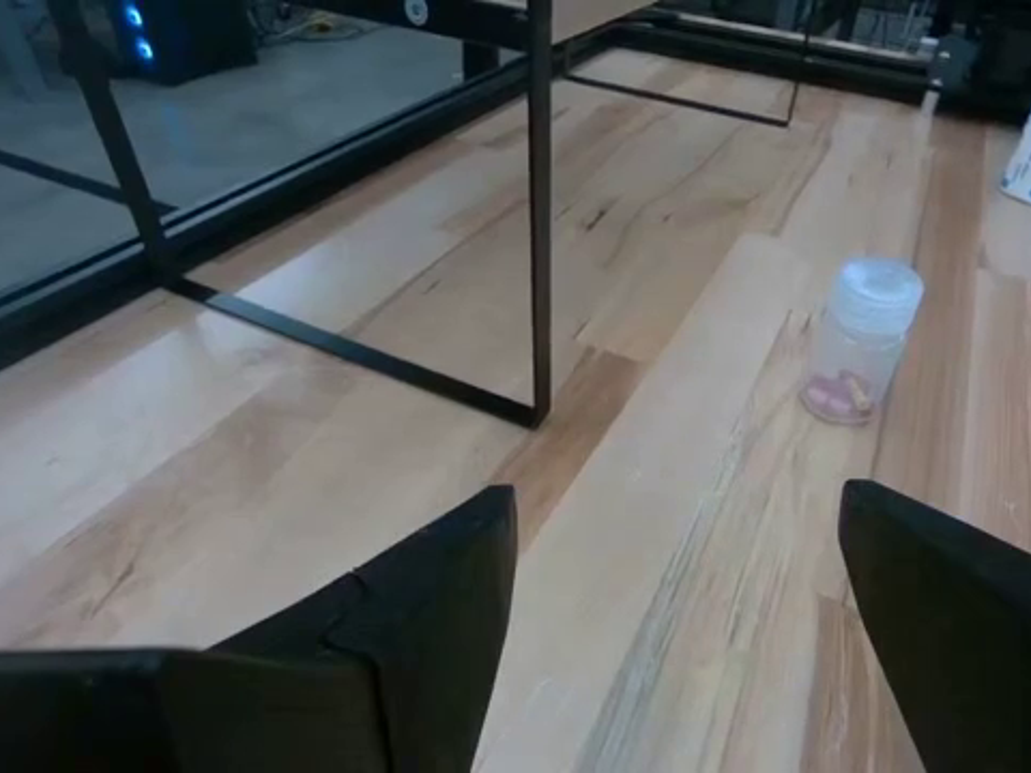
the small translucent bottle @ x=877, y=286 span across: 3.3 cm
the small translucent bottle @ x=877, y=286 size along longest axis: 6.8 cm
